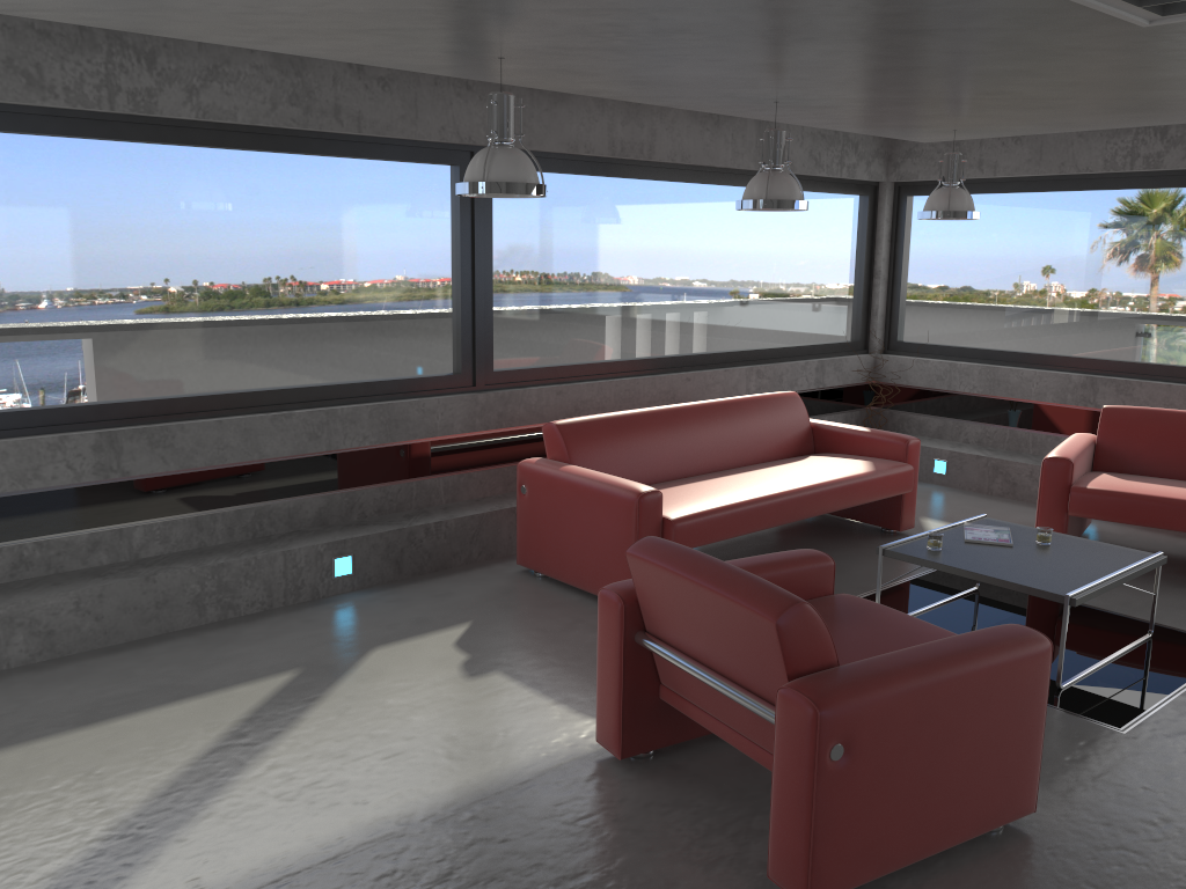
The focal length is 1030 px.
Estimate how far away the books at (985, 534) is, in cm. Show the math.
Edge pixels: (963, 532), (1011, 536)
Actual size ≈ 24.9 cm
Size in pixels = √((1011 − 963)² + (536 − 532)²) = 48 px
Distance = focal length × actual size ÷ size in pixels = 1030 × 24.9 ÷ 48 = 534.3 cm
